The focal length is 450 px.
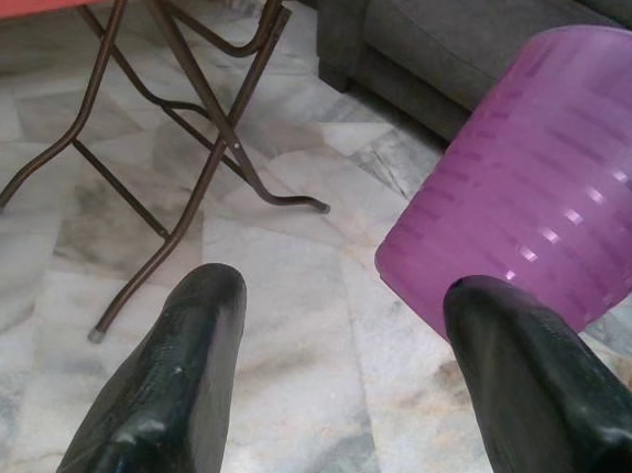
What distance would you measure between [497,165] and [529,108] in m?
0.019

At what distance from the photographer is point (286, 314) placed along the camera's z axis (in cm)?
93.7

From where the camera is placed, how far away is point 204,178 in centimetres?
74.7

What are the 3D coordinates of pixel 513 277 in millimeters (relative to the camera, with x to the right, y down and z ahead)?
(53, 11, 119)

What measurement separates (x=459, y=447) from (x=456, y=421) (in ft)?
0.152

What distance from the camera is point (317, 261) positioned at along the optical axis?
1040 millimetres

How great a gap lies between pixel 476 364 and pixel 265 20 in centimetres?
69.3

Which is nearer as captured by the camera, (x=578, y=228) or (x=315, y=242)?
(x=578, y=228)

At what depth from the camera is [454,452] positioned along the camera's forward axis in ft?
2.675

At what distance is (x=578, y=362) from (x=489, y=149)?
0.276 ft

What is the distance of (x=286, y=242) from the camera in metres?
1.060

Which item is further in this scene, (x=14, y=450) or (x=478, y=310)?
(x=14, y=450)

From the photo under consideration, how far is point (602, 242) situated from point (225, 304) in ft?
0.331

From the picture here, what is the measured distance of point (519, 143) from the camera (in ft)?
0.423

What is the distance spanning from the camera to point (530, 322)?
2.91 inches

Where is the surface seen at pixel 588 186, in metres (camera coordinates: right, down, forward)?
(0.072, -0.013, 0.119)

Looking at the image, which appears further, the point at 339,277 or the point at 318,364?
the point at 339,277

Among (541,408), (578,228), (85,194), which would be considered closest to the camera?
(541,408)

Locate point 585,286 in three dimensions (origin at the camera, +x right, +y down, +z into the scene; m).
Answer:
(0.074, 0.014, 0.123)

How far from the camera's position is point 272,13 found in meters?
0.671

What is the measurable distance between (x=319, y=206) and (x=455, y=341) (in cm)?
100.7

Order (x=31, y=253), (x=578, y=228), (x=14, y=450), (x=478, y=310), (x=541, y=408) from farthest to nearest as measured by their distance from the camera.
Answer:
(x=31, y=253)
(x=14, y=450)
(x=578, y=228)
(x=478, y=310)
(x=541, y=408)

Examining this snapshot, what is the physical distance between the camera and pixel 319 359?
2.900 ft
